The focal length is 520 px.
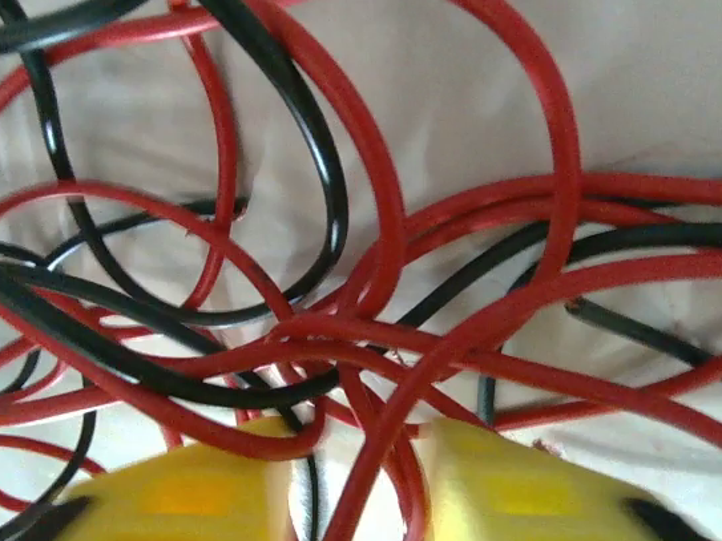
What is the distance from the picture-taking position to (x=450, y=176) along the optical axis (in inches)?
3.23

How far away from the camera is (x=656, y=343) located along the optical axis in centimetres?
8.4

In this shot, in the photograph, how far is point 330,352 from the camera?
8.4cm

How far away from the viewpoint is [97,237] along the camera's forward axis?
0.12 m

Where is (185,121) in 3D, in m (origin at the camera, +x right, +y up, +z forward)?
(-0.032, 0.027, 0.092)

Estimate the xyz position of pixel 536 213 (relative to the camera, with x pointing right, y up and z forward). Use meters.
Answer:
(0.026, 0.009, 0.079)

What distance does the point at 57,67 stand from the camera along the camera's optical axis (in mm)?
95

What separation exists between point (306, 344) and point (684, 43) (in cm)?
6.6

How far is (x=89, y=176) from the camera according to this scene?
4.26 inches

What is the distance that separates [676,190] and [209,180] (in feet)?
0.25

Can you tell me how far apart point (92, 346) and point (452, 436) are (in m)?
0.06

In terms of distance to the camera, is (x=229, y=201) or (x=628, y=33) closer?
(x=628, y=33)

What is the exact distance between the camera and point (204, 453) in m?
0.08

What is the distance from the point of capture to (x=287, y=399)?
8.6 cm

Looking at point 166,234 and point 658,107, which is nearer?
point 658,107

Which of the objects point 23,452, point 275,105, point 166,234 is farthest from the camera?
point 23,452

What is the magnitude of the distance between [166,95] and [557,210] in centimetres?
6.8

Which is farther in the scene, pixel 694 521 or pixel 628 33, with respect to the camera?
pixel 694 521

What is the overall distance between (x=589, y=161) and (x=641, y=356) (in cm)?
3.7

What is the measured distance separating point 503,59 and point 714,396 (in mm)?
66

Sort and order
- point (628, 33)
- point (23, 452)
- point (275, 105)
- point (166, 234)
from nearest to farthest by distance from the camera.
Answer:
point (628, 33), point (275, 105), point (166, 234), point (23, 452)

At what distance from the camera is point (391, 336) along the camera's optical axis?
79mm

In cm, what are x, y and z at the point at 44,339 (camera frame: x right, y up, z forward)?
(-4.4, -1.0, 7.1)
